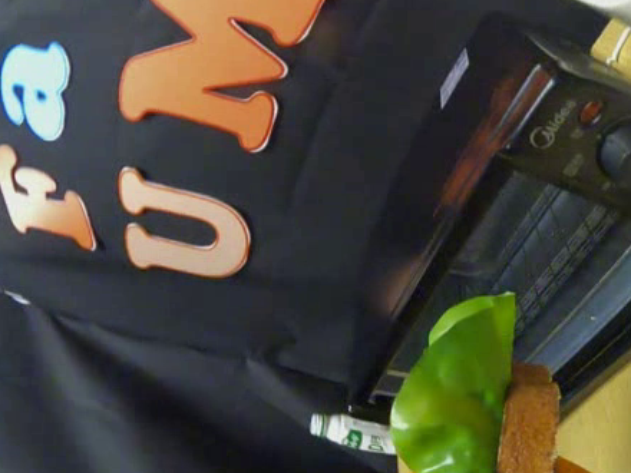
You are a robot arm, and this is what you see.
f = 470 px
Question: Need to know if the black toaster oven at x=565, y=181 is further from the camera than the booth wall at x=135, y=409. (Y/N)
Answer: N

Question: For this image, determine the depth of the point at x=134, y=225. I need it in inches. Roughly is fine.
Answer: approximately 36 inches

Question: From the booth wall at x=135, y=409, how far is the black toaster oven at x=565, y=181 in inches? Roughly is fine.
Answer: approximately 44 inches

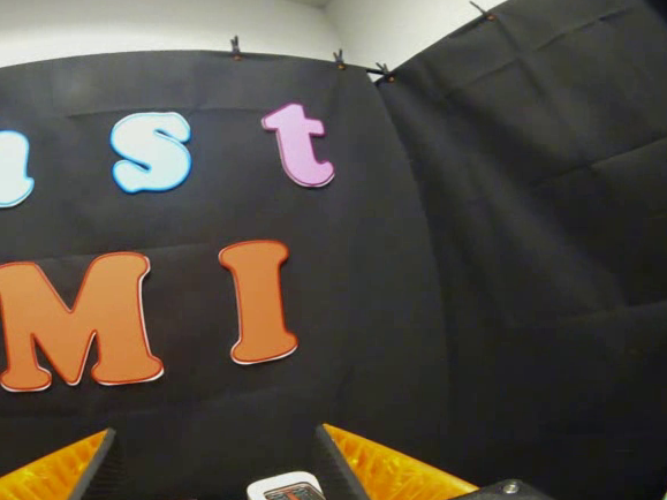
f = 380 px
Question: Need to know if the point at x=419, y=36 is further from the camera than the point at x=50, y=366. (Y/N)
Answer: Y

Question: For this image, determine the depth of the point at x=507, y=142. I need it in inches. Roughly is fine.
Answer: approximately 37 inches

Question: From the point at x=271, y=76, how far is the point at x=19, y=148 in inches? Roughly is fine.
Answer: approximately 29 inches

